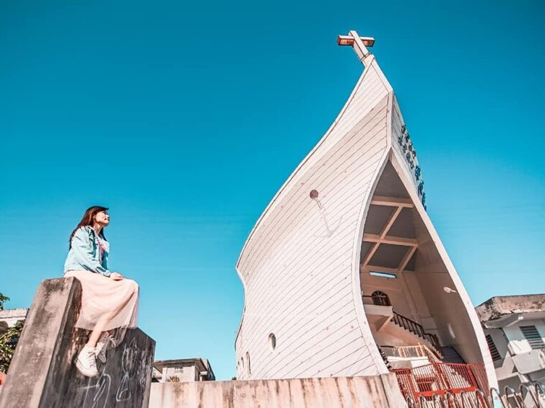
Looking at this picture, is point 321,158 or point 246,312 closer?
point 321,158

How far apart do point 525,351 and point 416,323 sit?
534 cm

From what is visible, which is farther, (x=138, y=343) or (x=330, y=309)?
(x=330, y=309)

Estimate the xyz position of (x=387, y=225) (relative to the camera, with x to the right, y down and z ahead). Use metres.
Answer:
(4.89, 0.93, 13.37)

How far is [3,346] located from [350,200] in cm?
1673

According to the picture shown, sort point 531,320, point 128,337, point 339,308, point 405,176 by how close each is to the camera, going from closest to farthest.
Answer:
point 128,337
point 339,308
point 405,176
point 531,320

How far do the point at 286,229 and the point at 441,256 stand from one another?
5.07 m

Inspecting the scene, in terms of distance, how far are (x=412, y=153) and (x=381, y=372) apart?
8014 mm

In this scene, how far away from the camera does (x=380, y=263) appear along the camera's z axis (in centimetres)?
1602

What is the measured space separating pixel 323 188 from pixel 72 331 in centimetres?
929

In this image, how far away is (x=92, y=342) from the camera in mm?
2021

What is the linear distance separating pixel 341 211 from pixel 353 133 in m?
2.52

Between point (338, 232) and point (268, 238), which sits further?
point (268, 238)

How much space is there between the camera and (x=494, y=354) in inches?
601

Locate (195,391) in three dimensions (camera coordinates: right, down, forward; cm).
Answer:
(-124, 305, 506)

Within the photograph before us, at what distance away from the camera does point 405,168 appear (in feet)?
33.9

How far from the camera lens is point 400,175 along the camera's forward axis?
33.5 ft

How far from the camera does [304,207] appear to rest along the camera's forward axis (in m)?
11.1

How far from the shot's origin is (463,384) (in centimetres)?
820

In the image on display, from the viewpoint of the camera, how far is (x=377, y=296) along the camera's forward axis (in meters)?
14.1

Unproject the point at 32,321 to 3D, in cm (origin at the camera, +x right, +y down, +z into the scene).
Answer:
(-143, 70, 184)

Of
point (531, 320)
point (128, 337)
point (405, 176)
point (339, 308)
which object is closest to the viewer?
point (128, 337)

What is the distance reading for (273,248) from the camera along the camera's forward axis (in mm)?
12208
